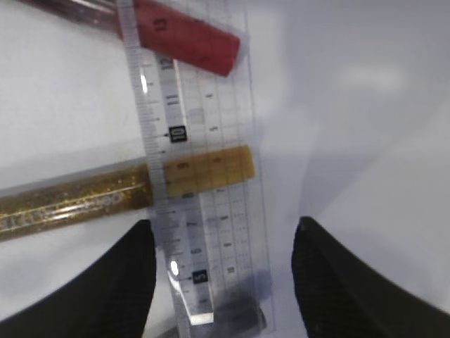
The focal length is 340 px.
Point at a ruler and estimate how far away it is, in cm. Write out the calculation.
Location: (194, 112)
Opposite edges: (149, 174), (257, 156)
Size in pixels = √((257 − 149)² + (174 − 156)²) = 109 px
Real size ≈ 3.8 cm
Distance from the camera = focal length × real size / size in pixels = 340 × 3.8 / 109 = 11.9 cm
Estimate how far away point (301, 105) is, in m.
0.120
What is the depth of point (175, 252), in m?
0.119
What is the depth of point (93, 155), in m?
0.117
